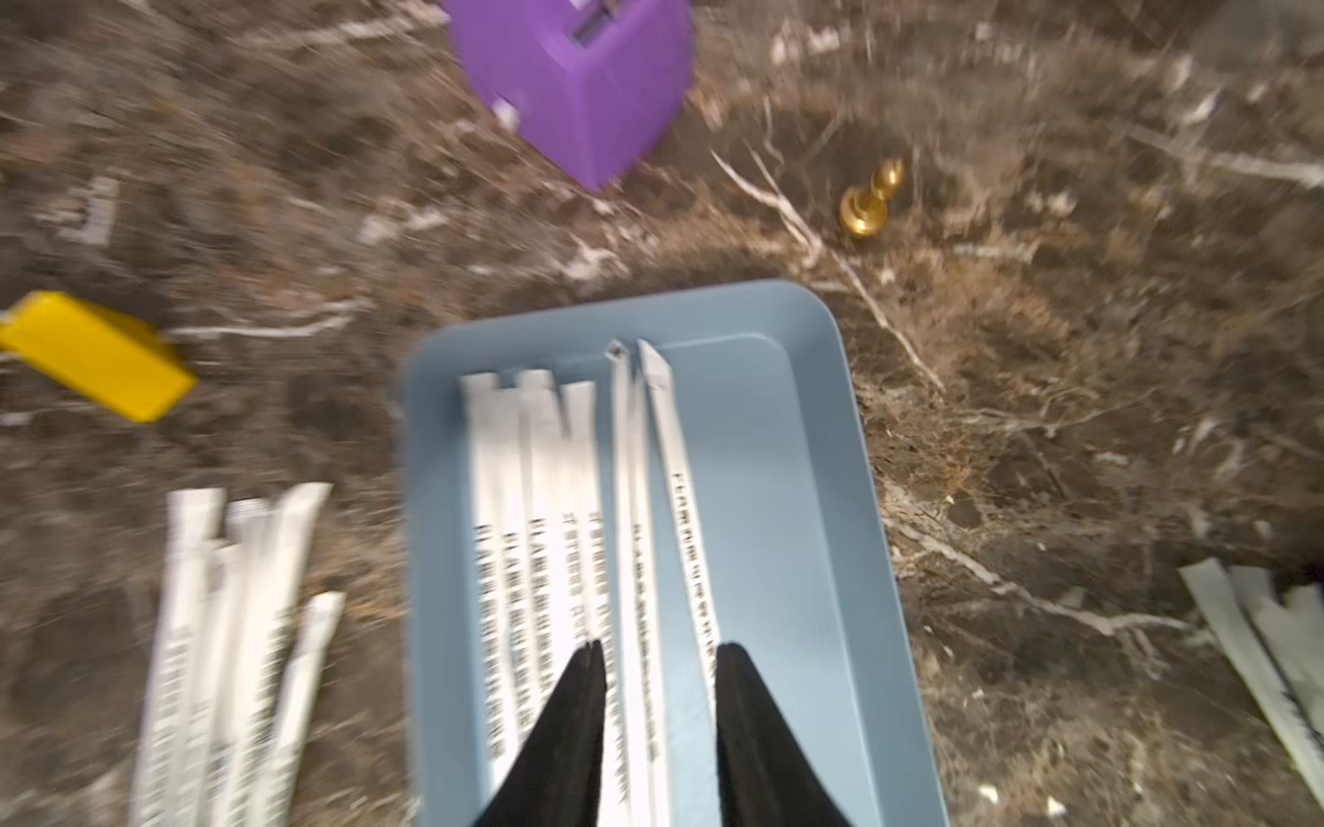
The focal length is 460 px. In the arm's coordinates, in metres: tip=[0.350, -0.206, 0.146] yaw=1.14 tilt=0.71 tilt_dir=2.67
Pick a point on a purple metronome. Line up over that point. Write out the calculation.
Purple metronome: at (580, 78)
Where the gripper would land: (641, 589)
Offset right in the image ≈ -0.027 m
Offset up in the image ≈ 0.199 m
Image right, in the arm's axes = (cos(yaw), sin(yaw)) = (cos(1.14), sin(1.14)) = (0.418, 0.909)
Image up, in the arm's axes = (-sin(yaw), cos(yaw)) = (-0.909, 0.418)
Move = offset right × image right + offset up × image up = -0.027 × (0.418, 0.909) + 0.199 × (-0.909, 0.418) = (-0.192, 0.059) m
Target = tip + move = (0.350, -0.206) + (-0.192, 0.059) = (0.158, -0.147) m
Distance to move = √((-0.192)² + 0.059²) = 0.201 m
Already lined up (within 0.02 m)? 0.201 ≥ 0.02, so no
